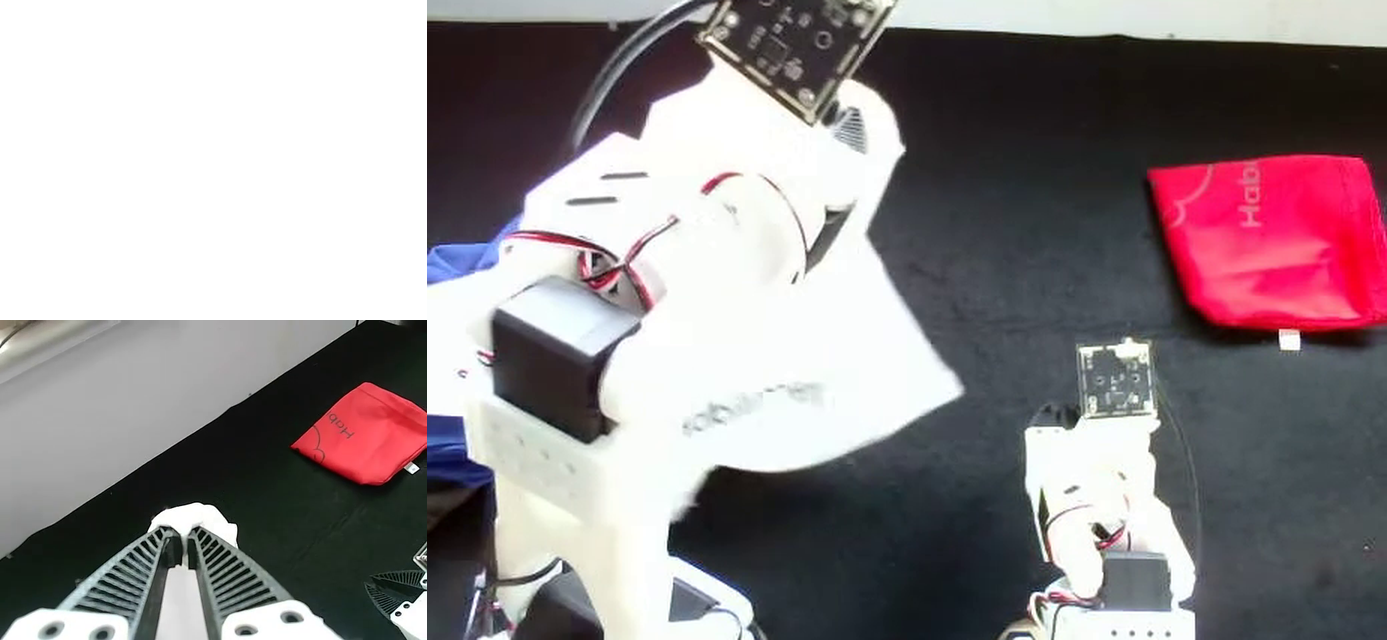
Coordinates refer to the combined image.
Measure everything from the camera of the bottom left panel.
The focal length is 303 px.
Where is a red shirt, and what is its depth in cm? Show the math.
Pixel: (363, 440)
Edges: (327, 411), (412, 460)
Size in pixels = sqrt((412 - 327)**2 + (460 - 411)**2) = 98 px
True size ~ 17.2 cm
Distance = focal length * true size / size in pixels = 303 * 17.2 / 98 = 53.2 cm
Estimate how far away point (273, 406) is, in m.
0.670
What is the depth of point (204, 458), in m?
0.606
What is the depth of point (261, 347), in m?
0.674
